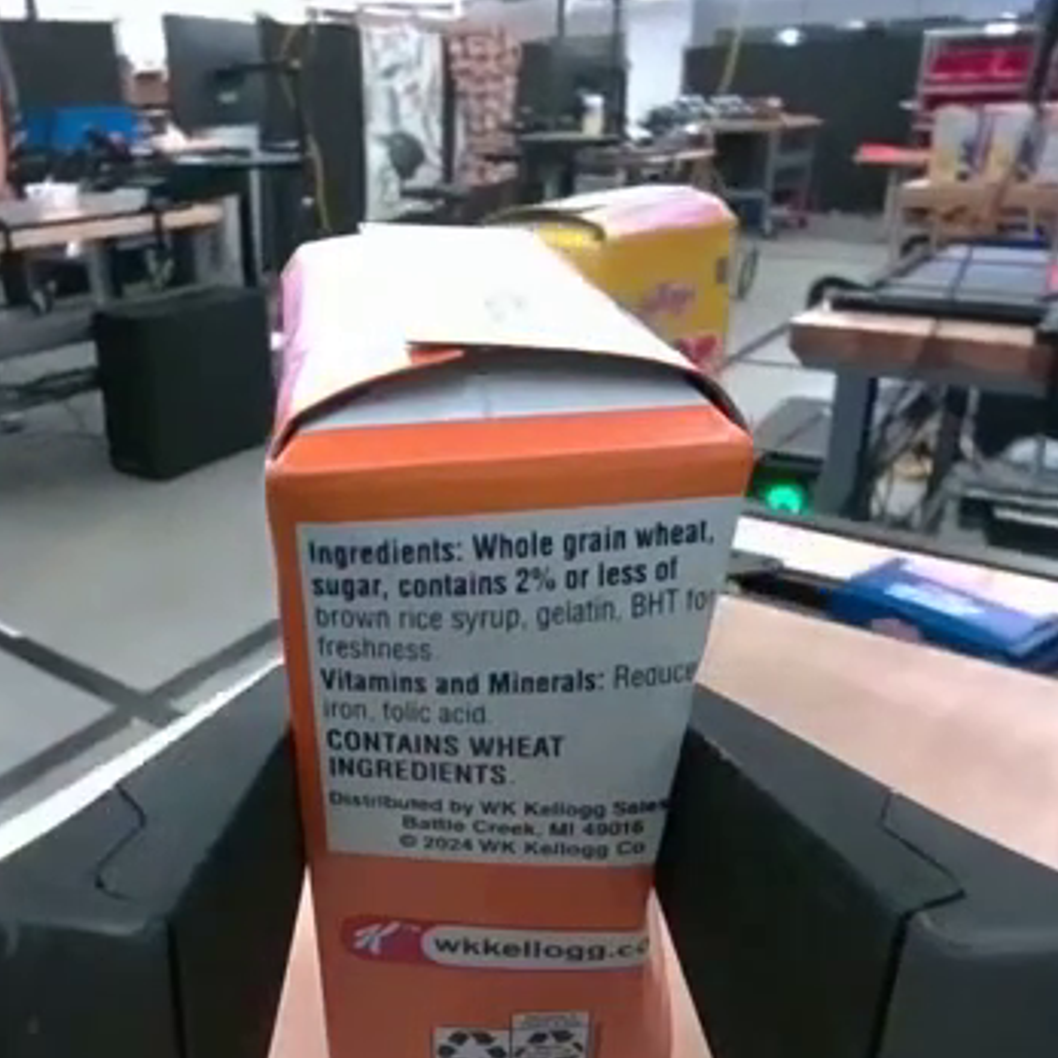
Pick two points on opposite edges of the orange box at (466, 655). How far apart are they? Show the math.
Physical size ≈ 3.4 cm
Edges: (288, 655), (699, 655)
Size in pixels = 699 - 288 = 411 px
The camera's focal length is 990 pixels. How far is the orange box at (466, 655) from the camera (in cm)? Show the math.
Distance from the camera = focal length × physical size / size in pixels = 990 × 3.4 / 411 = 8.2 cm
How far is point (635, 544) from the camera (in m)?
0.08
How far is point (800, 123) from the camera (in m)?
5.84
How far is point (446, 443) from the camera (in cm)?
7.6
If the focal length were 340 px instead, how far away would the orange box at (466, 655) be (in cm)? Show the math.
Distance from the camera = focal length × physical size / size in pixels = 340 × 3.4 / 411 = 2.8 cm
